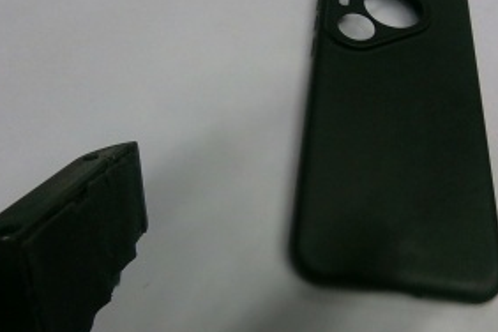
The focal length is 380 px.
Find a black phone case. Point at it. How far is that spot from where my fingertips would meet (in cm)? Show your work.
Where the fingertips would meet: pixel (327, 170), depth ≈ 11.4 cm
Black phone case: pixel (401, 129), depth ≈ 15.8 cm
Ahead = object depth - fingertip depth = 15.8 - 11.4 = 4.4 cm
Right of the fingertips ≈ 3.4 cm
Down from the fingertips ≈ -1.4 cm
Straight-line distance = √(ahead² + right² + down²) = √(4.4² + 3.4² + (-1.4)²) = 5.7 cm
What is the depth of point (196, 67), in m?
0.174
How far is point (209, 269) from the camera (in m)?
0.135
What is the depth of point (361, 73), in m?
0.169
